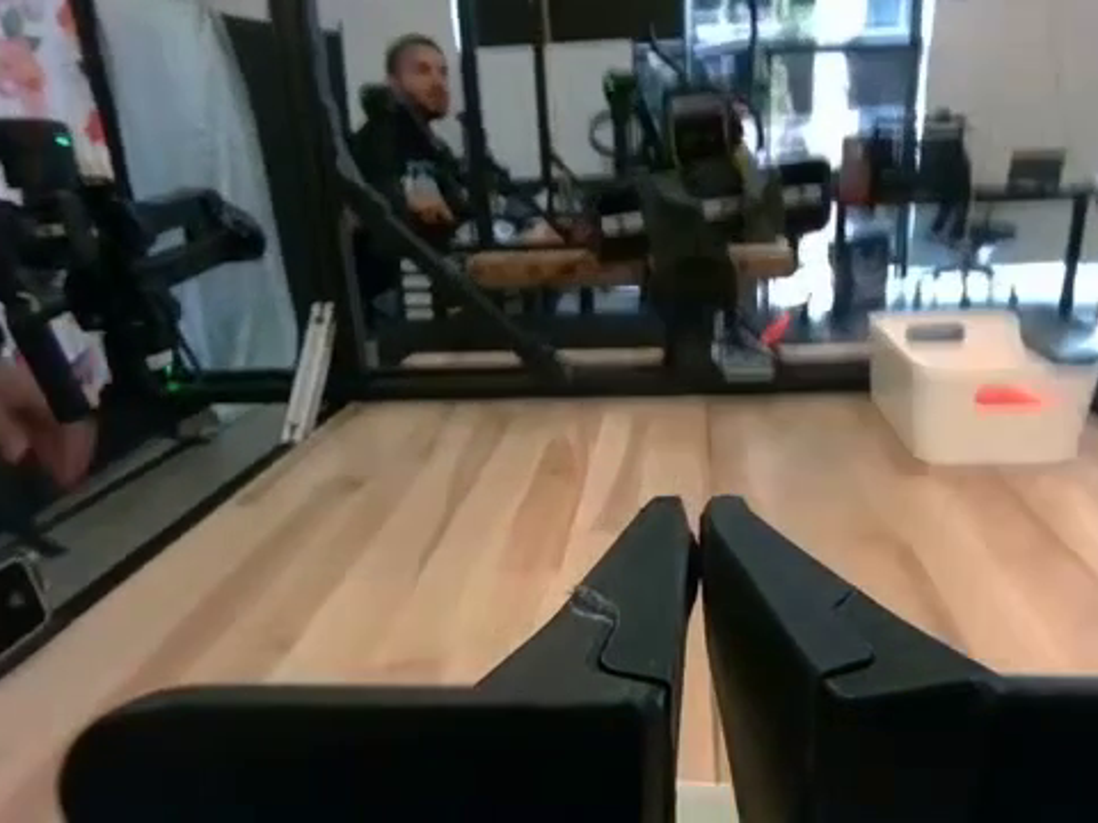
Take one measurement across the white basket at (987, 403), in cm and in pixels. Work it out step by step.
Actual size ≈ 18.8 cm
Edge pixels: (872, 387), (1094, 387)
Size in the image = 1094 - 872 = 222 px
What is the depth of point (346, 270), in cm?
74.8
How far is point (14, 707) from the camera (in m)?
0.357
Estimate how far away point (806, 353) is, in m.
0.809
